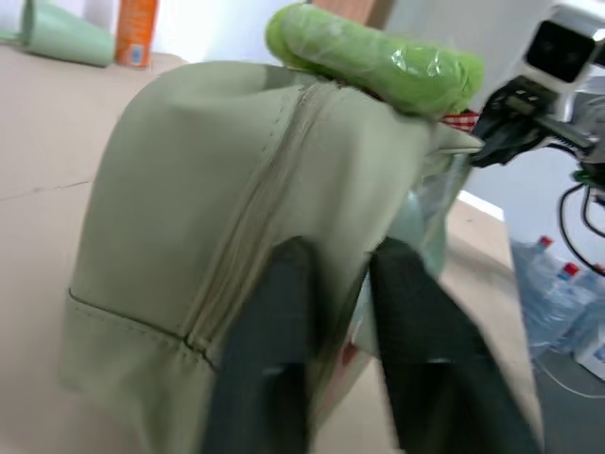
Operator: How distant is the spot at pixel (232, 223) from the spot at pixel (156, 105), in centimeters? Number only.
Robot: 4.4
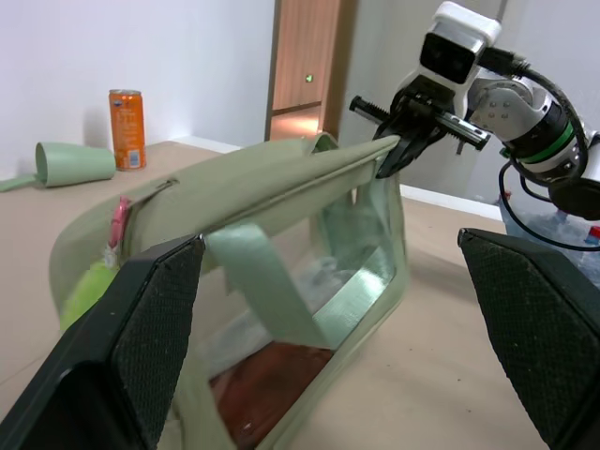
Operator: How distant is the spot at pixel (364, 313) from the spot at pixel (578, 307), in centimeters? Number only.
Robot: 23.7
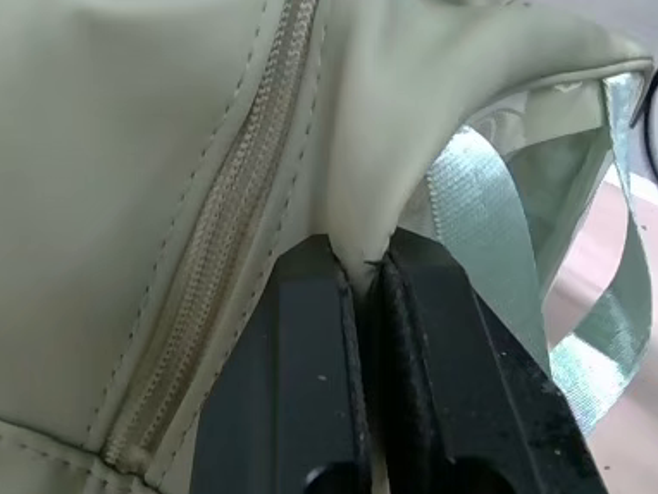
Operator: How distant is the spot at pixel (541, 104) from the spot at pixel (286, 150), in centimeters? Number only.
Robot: 5.7
